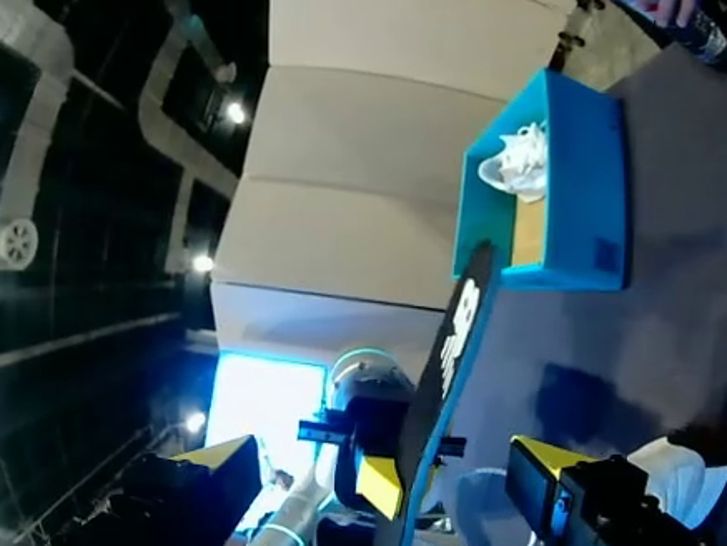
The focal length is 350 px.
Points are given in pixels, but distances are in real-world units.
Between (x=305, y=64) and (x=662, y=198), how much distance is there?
226.3 cm

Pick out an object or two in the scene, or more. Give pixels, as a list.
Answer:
- small bottle (696,37)

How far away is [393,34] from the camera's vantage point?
1752 millimetres

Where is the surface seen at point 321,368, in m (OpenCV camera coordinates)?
(-0.244, 0.547, 1.956)

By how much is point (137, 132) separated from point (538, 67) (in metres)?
4.233

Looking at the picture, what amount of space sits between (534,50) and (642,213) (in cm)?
199.2

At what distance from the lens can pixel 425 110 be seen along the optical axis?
204.6 centimetres

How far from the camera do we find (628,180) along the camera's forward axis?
1.242 feet

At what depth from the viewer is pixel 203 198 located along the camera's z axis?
5.135 meters

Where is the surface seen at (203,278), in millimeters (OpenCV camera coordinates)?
(-2632, 40, 5360)

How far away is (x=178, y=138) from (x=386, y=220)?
386.5 cm

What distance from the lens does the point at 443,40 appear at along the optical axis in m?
1.744

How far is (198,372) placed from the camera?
531.1 cm

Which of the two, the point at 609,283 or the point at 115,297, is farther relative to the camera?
the point at 115,297

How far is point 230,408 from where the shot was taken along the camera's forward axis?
177.7 centimetres

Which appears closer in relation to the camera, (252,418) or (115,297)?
(252,418)

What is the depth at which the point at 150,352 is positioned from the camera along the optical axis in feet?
14.938
